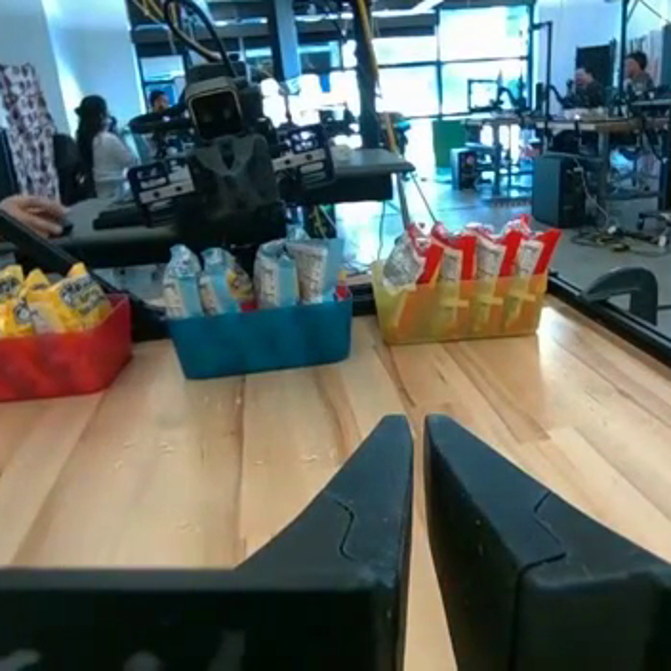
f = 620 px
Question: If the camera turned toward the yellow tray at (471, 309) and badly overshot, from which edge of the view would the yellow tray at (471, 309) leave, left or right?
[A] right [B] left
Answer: [B]

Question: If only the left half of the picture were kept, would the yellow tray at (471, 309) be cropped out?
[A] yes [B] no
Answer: [A]

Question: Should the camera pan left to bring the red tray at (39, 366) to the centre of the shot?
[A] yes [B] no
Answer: [A]

